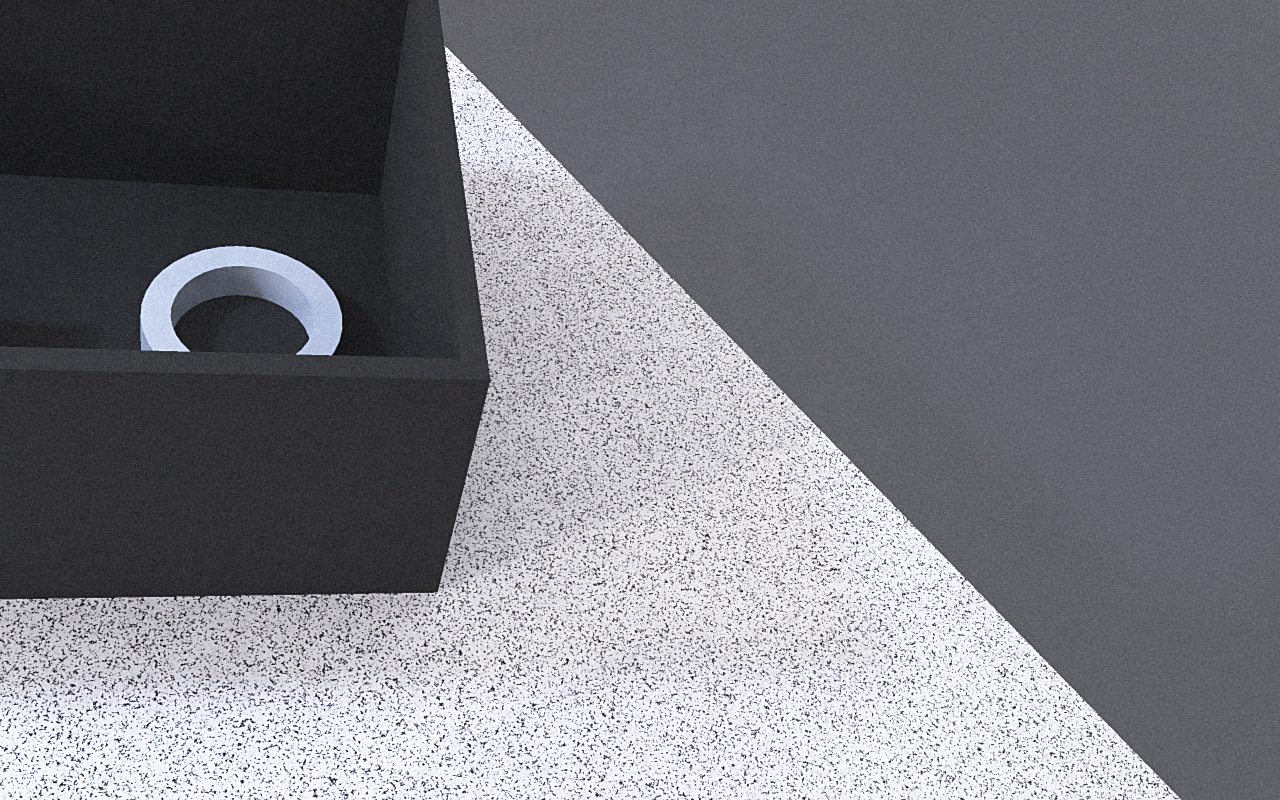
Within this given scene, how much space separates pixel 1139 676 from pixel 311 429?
51.55 inches

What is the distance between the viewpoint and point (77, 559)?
0.73 m

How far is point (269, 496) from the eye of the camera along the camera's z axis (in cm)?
72.2

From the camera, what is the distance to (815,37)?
2398mm

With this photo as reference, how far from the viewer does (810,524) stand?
2.935ft

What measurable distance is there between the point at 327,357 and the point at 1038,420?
1455mm

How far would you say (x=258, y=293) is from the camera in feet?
2.96

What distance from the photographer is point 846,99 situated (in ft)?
7.60

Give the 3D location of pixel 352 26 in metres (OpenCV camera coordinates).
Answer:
(-0.160, -0.207, 0.877)

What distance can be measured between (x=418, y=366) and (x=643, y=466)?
242mm

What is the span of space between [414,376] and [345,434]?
0.05 metres

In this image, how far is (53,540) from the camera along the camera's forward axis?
721mm

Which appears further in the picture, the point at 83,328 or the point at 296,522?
the point at 83,328

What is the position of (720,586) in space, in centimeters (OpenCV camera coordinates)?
(4.3, 10.1, 85.2)

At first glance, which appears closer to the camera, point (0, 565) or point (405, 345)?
point (0, 565)

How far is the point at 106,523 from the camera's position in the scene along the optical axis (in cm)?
71.7

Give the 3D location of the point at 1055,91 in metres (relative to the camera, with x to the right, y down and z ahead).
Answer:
(0.646, -0.480, 2.455)

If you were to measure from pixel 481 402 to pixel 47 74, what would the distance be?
359 millimetres

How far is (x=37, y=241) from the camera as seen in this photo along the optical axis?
892mm

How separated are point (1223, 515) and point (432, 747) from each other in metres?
1.45
